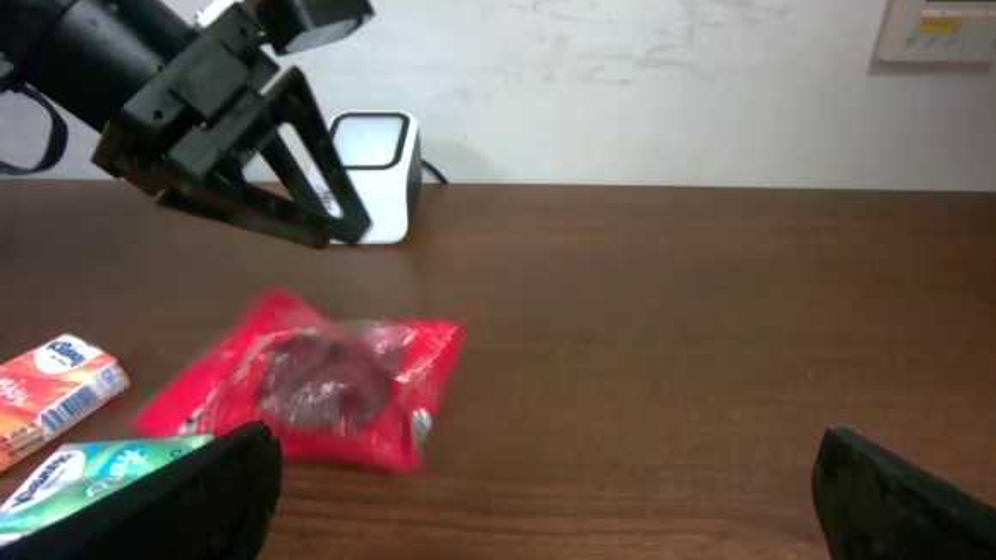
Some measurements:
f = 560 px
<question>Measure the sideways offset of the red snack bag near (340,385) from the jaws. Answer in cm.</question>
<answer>left 10.6</answer>
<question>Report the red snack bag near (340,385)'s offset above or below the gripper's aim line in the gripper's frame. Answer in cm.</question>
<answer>down 11.3</answer>
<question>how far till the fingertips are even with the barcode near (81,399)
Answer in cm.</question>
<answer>17.6</answer>
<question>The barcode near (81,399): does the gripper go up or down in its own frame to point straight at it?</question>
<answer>down</answer>
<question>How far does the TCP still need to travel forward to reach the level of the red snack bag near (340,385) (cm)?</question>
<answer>16.0</answer>
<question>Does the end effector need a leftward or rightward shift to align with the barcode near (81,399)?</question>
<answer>left</answer>
